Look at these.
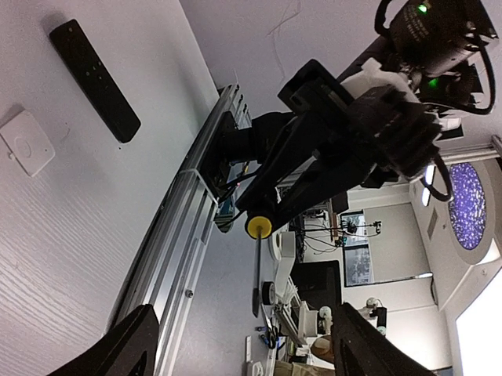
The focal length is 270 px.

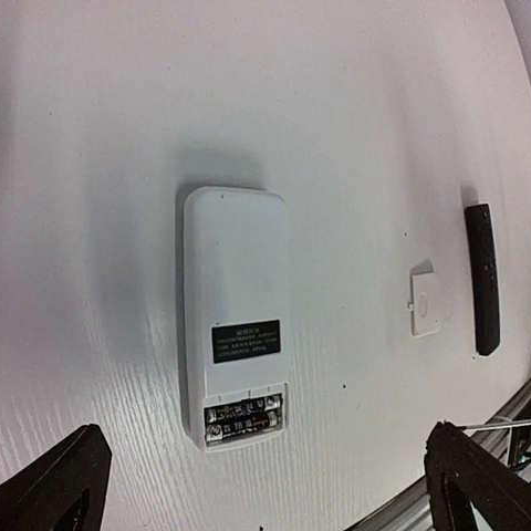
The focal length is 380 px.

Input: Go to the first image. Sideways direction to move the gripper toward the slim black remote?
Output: left
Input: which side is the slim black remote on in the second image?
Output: right
